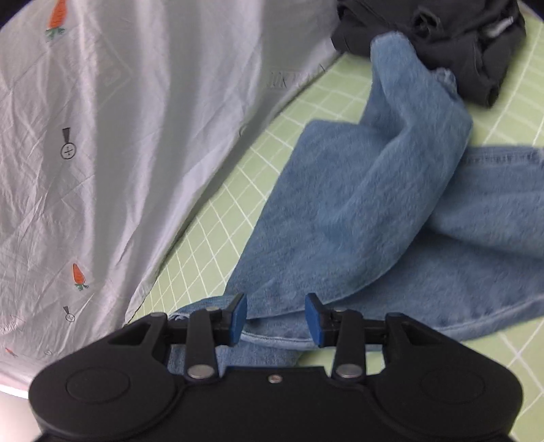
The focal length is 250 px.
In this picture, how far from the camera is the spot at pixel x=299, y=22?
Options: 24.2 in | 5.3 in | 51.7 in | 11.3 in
11.3 in
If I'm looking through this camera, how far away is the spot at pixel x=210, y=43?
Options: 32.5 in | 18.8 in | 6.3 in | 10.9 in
10.9 in
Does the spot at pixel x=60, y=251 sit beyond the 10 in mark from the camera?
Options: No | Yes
Yes
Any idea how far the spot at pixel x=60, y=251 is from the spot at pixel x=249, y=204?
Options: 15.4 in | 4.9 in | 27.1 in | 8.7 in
15.4 in
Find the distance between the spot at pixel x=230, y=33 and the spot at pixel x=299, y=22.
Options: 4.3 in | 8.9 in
4.3 in
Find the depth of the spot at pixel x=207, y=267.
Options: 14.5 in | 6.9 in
14.5 in
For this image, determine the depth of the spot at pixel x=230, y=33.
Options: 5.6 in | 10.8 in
10.8 in
